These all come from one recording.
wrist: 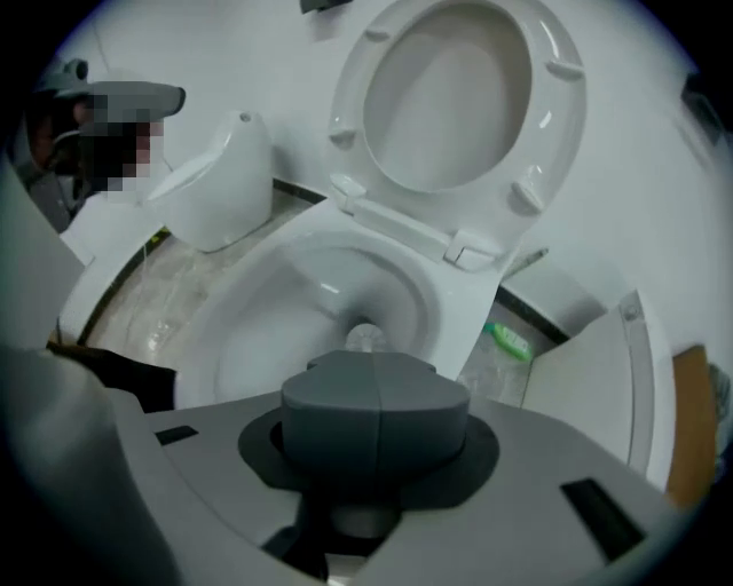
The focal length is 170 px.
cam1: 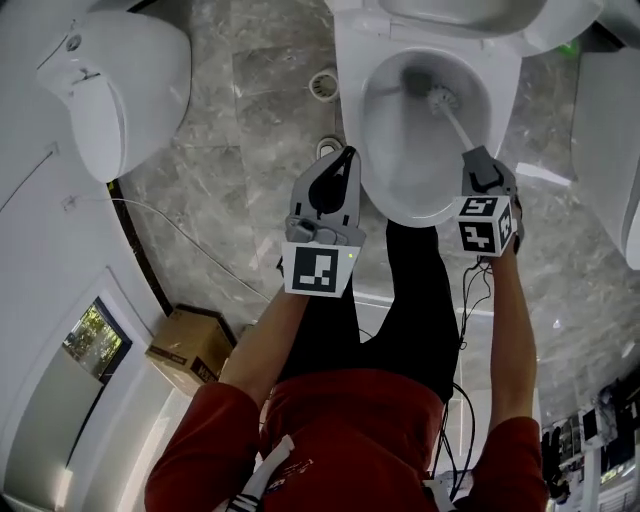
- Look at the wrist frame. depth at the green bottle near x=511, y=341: 21.8 in
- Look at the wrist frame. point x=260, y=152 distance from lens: 22.8 in
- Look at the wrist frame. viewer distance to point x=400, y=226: 9.9 in
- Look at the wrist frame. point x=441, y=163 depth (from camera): 8.4 in
